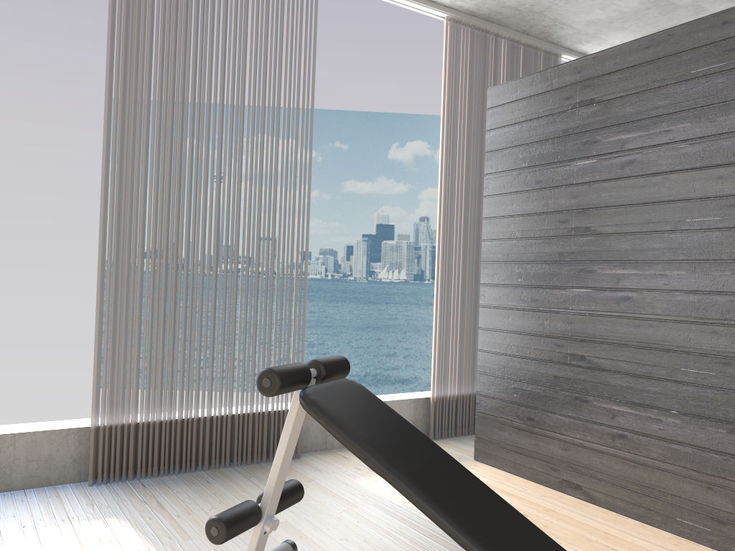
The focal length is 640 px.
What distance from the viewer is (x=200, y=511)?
8.84 ft

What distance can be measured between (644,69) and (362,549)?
2355 mm

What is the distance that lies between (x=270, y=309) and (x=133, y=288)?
73 cm

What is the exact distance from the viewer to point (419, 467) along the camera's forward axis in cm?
175

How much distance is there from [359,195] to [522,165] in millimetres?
29711

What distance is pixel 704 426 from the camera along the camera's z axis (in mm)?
2551

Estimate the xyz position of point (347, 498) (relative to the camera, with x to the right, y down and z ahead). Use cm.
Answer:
(-9, 103, 292)

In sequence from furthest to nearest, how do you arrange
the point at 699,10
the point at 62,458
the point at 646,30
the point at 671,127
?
the point at 646,30, the point at 699,10, the point at 62,458, the point at 671,127

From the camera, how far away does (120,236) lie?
307 centimetres

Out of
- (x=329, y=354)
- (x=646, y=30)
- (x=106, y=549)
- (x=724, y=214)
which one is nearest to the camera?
(x=106, y=549)

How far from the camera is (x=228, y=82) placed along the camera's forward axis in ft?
10.8

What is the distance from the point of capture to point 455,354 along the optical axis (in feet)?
13.7

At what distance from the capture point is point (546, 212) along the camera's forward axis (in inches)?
129

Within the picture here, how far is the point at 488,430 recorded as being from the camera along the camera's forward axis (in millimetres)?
3565

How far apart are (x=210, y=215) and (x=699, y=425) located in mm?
2428

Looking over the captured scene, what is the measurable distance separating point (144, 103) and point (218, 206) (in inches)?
23.9

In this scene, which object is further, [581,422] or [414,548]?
[581,422]

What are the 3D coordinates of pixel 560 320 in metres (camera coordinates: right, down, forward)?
(0.96, 0.22, 3.17)

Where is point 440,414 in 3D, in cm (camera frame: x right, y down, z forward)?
(47, 90, 411)

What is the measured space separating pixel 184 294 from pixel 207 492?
96 centimetres

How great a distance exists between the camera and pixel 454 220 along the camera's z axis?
415cm

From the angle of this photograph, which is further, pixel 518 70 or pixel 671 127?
pixel 518 70

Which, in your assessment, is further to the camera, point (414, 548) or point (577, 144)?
point (577, 144)
